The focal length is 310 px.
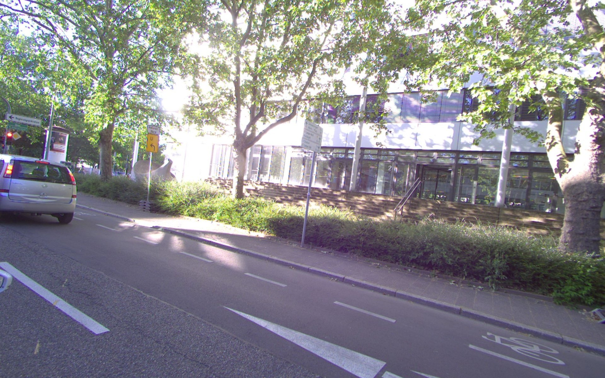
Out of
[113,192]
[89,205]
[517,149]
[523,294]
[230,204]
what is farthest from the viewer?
[517,149]

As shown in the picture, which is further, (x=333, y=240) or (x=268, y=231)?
(x=268, y=231)

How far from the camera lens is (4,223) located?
7469 millimetres

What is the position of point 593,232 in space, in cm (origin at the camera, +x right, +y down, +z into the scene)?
(609, 72, 655)

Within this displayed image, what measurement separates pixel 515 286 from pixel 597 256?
5.56 ft

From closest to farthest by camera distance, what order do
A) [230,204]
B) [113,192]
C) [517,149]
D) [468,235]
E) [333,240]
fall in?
[468,235] → [333,240] → [230,204] → [113,192] → [517,149]

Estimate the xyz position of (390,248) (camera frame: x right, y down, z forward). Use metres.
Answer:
(2.29, 1.29, 8.22)

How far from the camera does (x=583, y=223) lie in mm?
6618

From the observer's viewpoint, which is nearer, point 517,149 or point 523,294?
point 523,294

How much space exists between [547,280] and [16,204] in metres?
11.8

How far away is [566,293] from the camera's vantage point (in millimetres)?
6246

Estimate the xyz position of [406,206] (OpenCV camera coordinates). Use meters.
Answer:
(5.14, 0.45, 15.60)

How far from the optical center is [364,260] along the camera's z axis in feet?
27.6

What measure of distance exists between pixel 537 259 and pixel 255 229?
7743 millimetres

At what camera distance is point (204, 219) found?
11809mm

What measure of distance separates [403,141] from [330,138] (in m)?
5.49

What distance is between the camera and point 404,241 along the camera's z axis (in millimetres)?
8248

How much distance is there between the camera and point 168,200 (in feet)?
41.6

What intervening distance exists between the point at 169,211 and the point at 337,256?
770 centimetres

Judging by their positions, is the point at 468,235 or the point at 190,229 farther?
the point at 190,229

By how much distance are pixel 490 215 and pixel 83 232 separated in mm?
15199

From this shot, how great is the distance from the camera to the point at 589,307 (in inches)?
236

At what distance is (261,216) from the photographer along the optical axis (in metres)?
10.6
